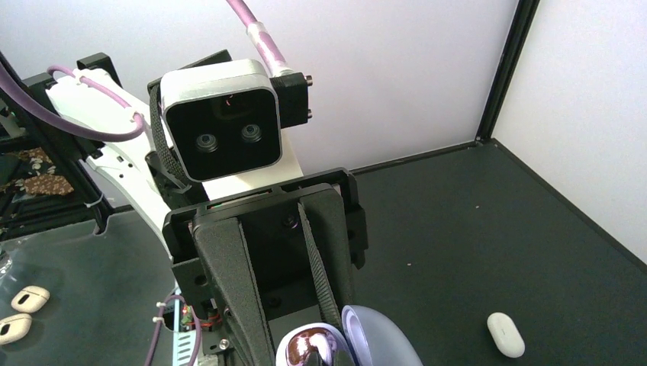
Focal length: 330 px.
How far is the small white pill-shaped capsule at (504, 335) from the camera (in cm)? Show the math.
True span ≈ 3.9 cm
Edges: (495, 340), (517, 329)
Span in the image = √((517 - 495)² + (340 - 329)²) = 25 px
Depth = focal length × true span / span in the image = 330 × 3.9 / 25 = 51.5 cm
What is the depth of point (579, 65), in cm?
65.3
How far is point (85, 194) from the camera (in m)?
0.703
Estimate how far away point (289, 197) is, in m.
0.159
